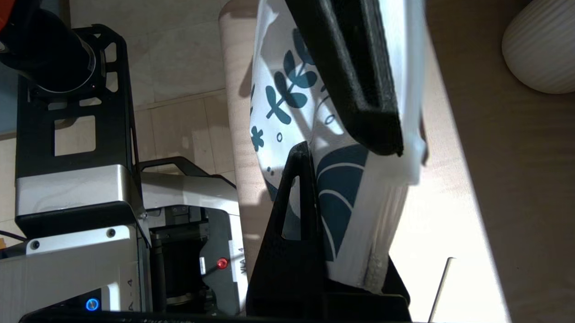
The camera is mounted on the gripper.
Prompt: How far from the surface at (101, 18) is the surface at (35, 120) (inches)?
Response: The distance separating the surface at (35, 120) and the surface at (101, 18) is roughly 44.3 inches.

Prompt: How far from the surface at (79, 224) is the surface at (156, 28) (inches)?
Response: The distance separating the surface at (156, 28) and the surface at (79, 224) is roughly 43.2 inches.

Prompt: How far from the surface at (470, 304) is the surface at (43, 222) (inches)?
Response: The distance separating the surface at (43, 222) and the surface at (470, 304) is roughly 19.9 inches.

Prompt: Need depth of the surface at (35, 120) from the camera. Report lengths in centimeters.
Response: The camera sees the surface at (35, 120) at a depth of 42.3 centimeters.

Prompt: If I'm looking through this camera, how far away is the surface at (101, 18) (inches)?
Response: From where the picture was taken, the surface at (101, 18) is about 50.4 inches away.

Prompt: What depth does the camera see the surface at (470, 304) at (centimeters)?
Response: The camera is separated from the surface at (470, 304) by 23.8 centimeters.

